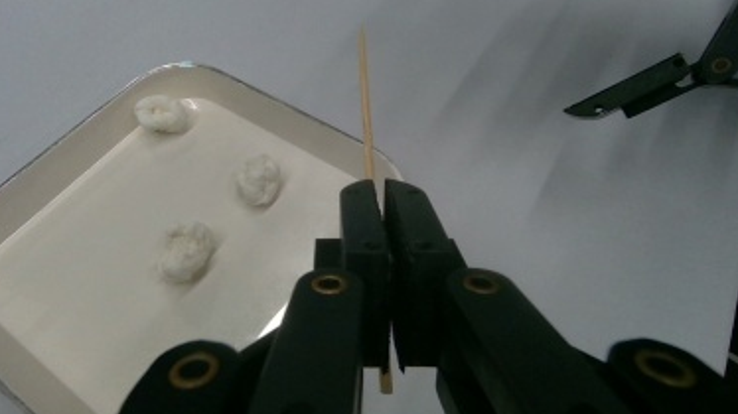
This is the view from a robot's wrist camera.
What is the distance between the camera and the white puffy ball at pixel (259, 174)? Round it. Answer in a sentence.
It's roughly 19cm from the lens.
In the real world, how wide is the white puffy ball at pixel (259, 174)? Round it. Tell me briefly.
2cm or so.
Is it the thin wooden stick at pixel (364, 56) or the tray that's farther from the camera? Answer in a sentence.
It would be the thin wooden stick.
